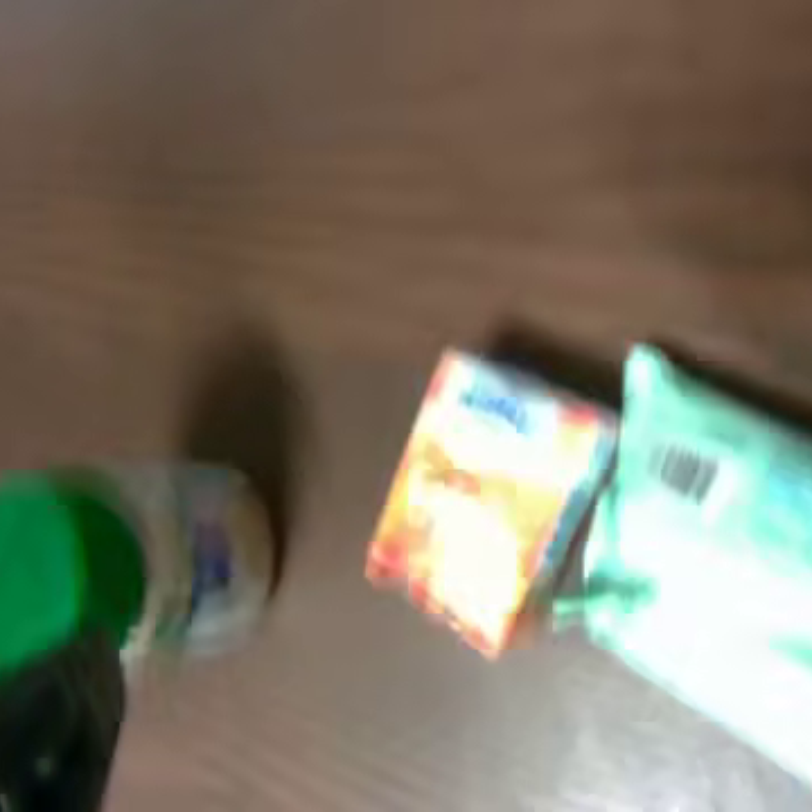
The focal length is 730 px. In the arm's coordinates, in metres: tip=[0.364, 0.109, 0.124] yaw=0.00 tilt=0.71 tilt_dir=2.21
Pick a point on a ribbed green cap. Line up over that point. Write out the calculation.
Ribbed green cap: at (53, 555)
Where the gripper would land: (664, 582)
Gap right in the image ≈ -0.165 m
Gap up in the image ≈ 0.004 m
Image right, in the arm's axes = (cos(yaw), sin(yaw)) = (cos(0.00), sin(0.00)) = (1.000, 0.000)
Image up, in the arm's axes = (-sin(yaw), cos(yaw)) = (0.000, 1.000)
Move = gap right × image right + gap up × image up = -0.165 × (1.000, 0.000) + 0.004 × (0.000, 1.000) = (-0.165, 0.004) m
Goal = tip + move = (0.364, 0.109) + (-0.165, 0.004) = (0.199, 0.113) m
Distance to move = √((-0.165)² + 0.004²) = 0.165 m
Already lined up (within 0.02 m)? 0.165 ≥ 0.02, so no
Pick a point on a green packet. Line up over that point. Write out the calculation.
Green packet: at (754, 531)
Where the gripper would land: (664, 582)
Gap right in the image ≈ 0.023 m
Gap up in the image ≈ 0.014 m
Image right, in the arm's axes = (cos(yaw), sin(yaw)) = (cos(0.00), sin(0.00)) = (1.000, 0.000)
Image up, in the arm's axes = (-sin(yaw), cos(yaw)) = (0.000, 1.000)
Move = gap right × image right + gap up × image up = 0.023 × (1.000, 0.000) + 0.014 × (0.000, 1.000) = (0.023, 0.014) m
Goal = tip + move = (0.364, 0.109) + (0.023, 0.014) = (0.387, 0.123) m
Distance to move = √(0.023² + 0.014²) = 0.027 m
Already lined up (within 0.02 m)? 0.027 ≥ 0.02, so no
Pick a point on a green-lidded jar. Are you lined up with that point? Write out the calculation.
Green-lidded jar: at (116, 549)
Where the gripper would land: (664, 582)
Gap right in the image ≈ -0.153 m
Gap up in the image ≈ 0.005 m
Image right, in the arm's axes = (cos(yaw), sin(yaw)) = (cos(0.00), sin(0.00)) = (1.000, 0.000)
Image up, in the arm's axes = (-sin(yaw), cos(yaw)) = (0.000, 1.000)
Move = gap right × image right + gap up × image up = -0.153 × (1.000, 0.000) + 0.005 × (0.000, 1.000) = (-0.153, 0.005) m
Goal = tip + move = (0.364, 0.109) + (-0.153, 0.005) = (0.211, 0.114) m
Distance to move = √((-0.153)² + 0.005²) = 0.153 m
Lined up (within 0.02 m)? 0.153 ≥ 0.02, so no
